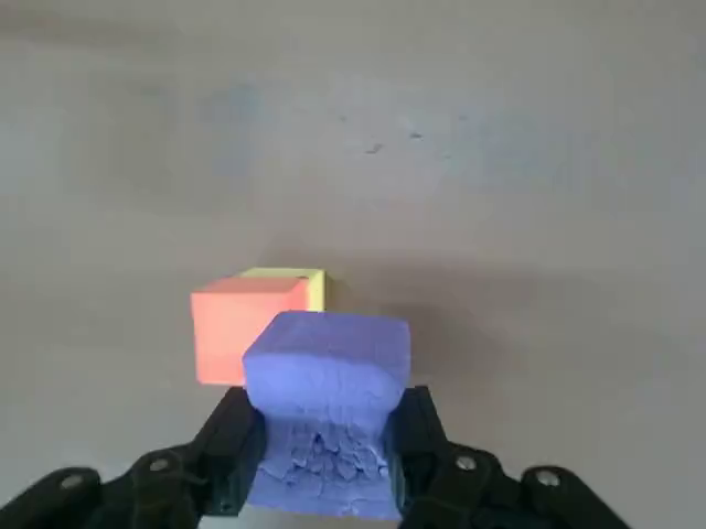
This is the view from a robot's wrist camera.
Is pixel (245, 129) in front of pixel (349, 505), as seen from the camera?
no
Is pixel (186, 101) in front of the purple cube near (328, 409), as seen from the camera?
no
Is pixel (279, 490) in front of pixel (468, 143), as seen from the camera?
yes
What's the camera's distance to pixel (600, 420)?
Around 0.368 metres.
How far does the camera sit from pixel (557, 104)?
0.332 metres, roughly.
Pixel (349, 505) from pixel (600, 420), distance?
0.324 metres or so.
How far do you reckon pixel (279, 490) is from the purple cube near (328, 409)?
Straight line: 0.034 metres.
